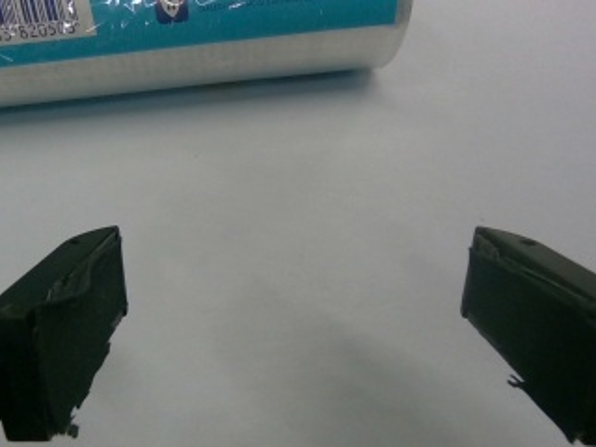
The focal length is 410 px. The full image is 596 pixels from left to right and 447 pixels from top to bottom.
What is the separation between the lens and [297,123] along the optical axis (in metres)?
0.183

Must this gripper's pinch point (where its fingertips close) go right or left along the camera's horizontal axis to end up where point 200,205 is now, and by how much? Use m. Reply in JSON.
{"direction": "left", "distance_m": 0.035}

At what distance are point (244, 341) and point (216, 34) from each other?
0.384ft

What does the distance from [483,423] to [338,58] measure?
14.8cm

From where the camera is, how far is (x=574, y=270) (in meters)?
0.078

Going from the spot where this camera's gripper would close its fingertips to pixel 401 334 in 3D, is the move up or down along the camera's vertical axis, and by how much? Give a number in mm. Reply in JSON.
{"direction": "down", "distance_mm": 28}

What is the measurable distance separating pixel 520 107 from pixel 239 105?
13.7 cm

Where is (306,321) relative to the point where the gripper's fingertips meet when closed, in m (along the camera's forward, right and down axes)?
(0.022, 0.005, 0.024)

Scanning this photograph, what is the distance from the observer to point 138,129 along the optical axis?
0.170 metres

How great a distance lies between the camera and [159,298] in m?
0.132

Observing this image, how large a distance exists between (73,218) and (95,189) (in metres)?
0.015

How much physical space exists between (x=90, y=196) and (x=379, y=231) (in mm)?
112

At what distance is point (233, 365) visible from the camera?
0.124 metres

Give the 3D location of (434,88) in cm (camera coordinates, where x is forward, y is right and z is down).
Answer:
(20.8, 6.7, -6.7)

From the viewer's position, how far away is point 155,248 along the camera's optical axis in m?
0.141

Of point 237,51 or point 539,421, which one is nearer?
point 539,421

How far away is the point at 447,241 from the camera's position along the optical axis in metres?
0.160

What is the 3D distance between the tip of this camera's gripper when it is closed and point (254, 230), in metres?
0.041

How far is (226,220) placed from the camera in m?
0.151

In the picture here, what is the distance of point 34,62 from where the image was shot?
146 millimetres

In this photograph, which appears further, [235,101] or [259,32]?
[235,101]

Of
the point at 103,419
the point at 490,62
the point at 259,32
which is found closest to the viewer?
the point at 103,419

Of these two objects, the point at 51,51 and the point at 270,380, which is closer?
the point at 270,380

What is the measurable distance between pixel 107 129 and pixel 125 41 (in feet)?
0.124

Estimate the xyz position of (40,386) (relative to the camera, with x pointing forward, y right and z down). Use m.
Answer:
(0.057, -0.039, 0.025)

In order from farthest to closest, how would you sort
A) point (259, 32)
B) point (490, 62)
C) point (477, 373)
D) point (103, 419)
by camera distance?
point (490, 62), point (259, 32), point (477, 373), point (103, 419)

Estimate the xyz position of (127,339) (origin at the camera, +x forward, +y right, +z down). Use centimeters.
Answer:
(12.3, -5.4, 3.7)
